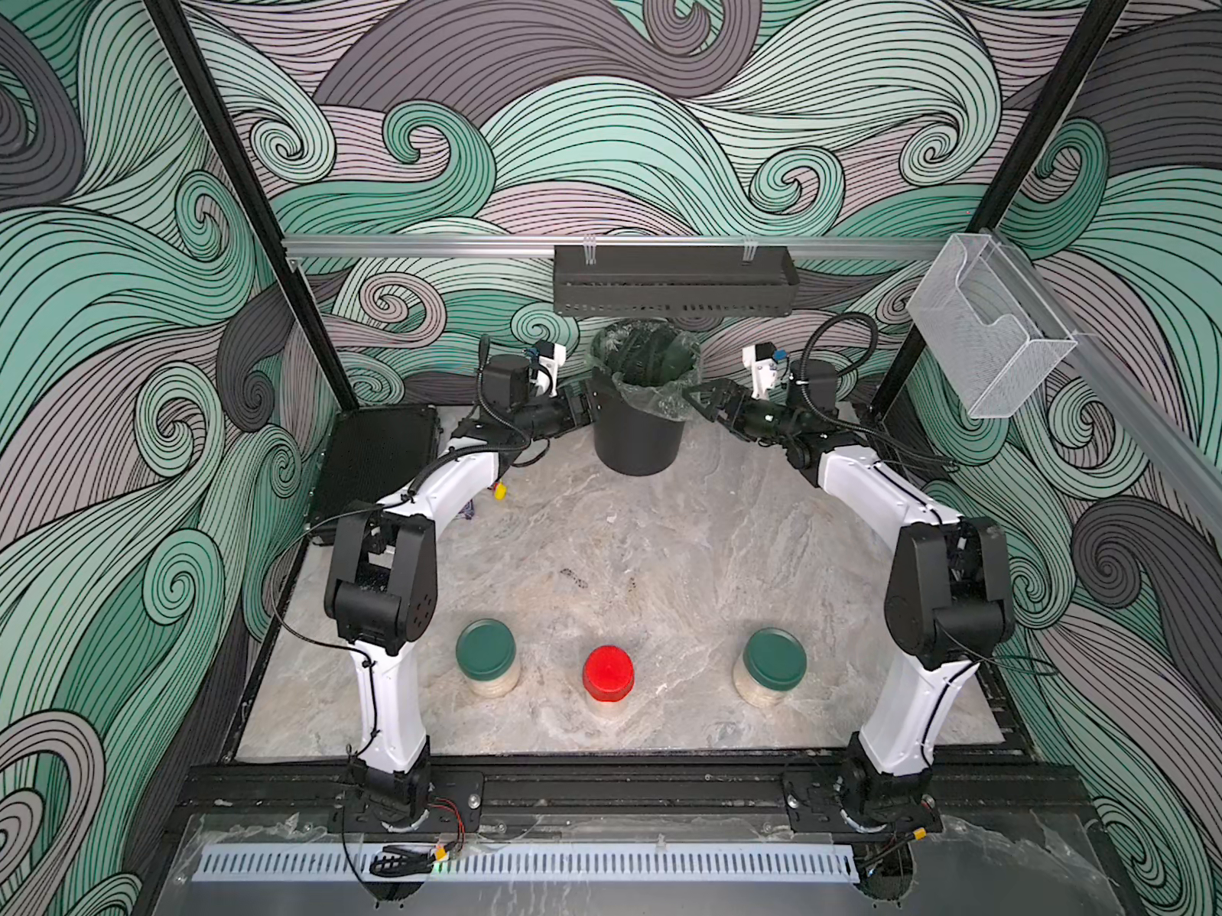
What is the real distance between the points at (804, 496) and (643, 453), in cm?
32.7
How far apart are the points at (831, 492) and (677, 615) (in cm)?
36.4
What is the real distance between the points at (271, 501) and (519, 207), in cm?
67.1
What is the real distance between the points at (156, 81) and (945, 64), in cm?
106.1
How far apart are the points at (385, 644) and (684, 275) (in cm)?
75.4
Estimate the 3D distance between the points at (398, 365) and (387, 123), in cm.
48.4
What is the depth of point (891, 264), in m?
1.018
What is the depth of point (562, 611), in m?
0.932
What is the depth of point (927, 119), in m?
0.834
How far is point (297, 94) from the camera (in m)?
0.805
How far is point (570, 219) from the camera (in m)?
0.962
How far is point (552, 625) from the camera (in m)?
0.913
